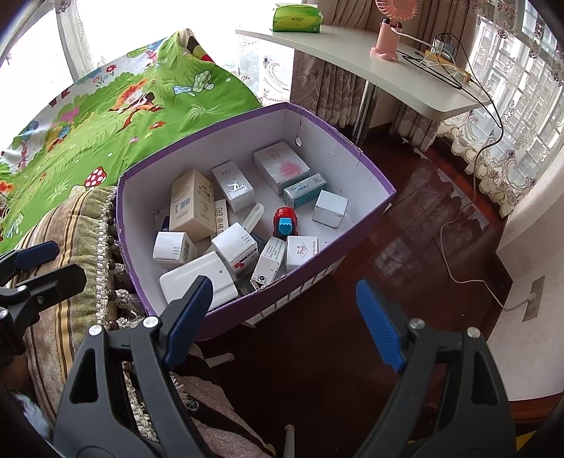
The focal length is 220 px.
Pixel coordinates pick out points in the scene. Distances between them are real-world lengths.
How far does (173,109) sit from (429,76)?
1.748 feet

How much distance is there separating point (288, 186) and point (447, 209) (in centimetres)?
118.5

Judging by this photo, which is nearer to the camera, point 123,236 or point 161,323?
point 161,323

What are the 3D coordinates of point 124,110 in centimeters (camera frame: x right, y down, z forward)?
(-41.0, -27.8, 38.9)

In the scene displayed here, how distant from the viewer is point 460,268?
80.4 centimetres

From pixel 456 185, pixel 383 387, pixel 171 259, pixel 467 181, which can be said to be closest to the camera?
pixel 171 259

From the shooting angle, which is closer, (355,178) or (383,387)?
(355,178)

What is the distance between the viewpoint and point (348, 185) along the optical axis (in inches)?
12.65

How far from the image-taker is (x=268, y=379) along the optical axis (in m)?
0.617

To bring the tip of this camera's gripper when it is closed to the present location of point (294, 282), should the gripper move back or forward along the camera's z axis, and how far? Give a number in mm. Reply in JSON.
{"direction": "forward", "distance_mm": 80}

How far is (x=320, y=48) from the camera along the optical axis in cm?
31.4

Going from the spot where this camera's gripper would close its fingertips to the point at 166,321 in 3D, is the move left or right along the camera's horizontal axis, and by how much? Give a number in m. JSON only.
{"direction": "left", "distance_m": 0.048}

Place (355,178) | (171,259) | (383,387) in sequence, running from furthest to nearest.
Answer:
(383,387) → (355,178) → (171,259)

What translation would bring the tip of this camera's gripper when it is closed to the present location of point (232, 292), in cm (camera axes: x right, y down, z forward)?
(-6.2, 4.7, 10.5)

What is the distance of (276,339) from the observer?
2.295 ft

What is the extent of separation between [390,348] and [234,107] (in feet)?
1.267

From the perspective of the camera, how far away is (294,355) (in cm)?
66.8

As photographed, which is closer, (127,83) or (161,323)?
(161,323)

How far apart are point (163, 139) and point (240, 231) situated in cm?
20.6

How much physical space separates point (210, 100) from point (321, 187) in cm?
26.6

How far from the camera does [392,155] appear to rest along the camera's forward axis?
1261mm

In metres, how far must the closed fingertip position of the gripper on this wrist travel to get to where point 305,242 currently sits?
0.154

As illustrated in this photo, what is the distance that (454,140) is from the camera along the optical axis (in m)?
1.058

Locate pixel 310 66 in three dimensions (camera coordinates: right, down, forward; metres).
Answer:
(0.115, -0.691, 0.803)

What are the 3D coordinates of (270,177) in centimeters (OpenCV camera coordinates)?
(-2.5, -6.9, 35.7)

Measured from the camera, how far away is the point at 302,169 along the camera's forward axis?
0.358 metres

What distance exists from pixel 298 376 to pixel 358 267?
19.65 inches
